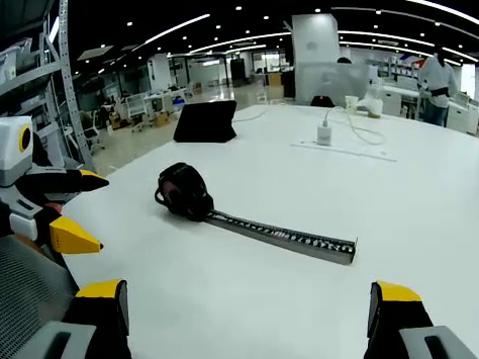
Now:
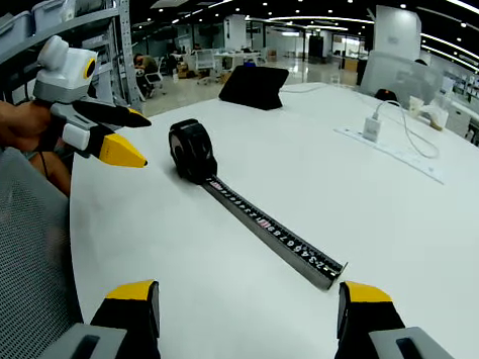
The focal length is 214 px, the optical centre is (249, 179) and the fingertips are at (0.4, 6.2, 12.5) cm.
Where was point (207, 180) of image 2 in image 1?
[209, 215]
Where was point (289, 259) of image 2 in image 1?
[311, 253]
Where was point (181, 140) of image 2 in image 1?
[176, 183]
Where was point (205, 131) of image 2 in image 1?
[196, 171]
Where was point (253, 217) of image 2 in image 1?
[267, 233]
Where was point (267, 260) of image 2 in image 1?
[290, 261]
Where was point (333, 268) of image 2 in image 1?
[349, 246]
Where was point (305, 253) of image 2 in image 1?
[323, 244]
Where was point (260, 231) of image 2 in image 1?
[278, 241]
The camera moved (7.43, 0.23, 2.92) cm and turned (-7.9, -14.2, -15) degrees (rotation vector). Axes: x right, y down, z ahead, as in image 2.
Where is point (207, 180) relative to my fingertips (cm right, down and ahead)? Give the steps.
Same point in image 1: (209, 215)
Lens distortion: small
Corrected for the turn = (209, 215) rotated by (7.9, 14.2, 15) degrees = (258, 181)
Parallax in x = 258 - 207 = 51 px
Pixels from centre = 258 - 249 = 9 px
Depth = (focal length * move right - pixels from centre * move ahead) / parallax = (214 * 7.43 - 9 * 2.92) / 51 = (1590.02 - 26.28) / 51 = 1563.74 / 51 = 30.7 cm
Right of the camera = (x - centre x) * depth / focal length = (207 - 249) * 30.7 / 214 = -6.0 cm
Down from the camera = (y - centre y) * depth / focal length = (180 - 179) * 30.7 / 214 = 0.1 cm
From the fingertips = (right, down, depth) - fingertips = (-6.0, 0.1, 30.7) - (0.4, 6.2, 12.5) = (-6.4, -6.1, 18.2) cm
Between the fingers? no
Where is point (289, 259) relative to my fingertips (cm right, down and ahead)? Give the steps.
Same point in image 1: (311, 253)
Lens distortion: small
Corrected for the turn = (311, 253) rotated by (7.9, 14.2, 15) degrees = (350, 248)
Parallax in x = 350 - 289 = 61 px
Pixels from centre = 350 - 249 = 101 px
Depth = (focal length * move right - pixels from centre * move ahead) / parallax = (214 * 7.43 - 101 * 2.92) / 61 = (1590.02 - 294.92) / 61 = 1295.1 / 61 = 21.2 cm
Right of the camera ≈ 4.3 cm
Down from the camera ≈ 8.4 cm
From the fingertips = (right, down, depth) - fingertips = (4.3, 8.4, 21.2) - (0.4, 6.2, 12.5) = (3.9, 2.2, 8.7) cm
Between the fingers? no
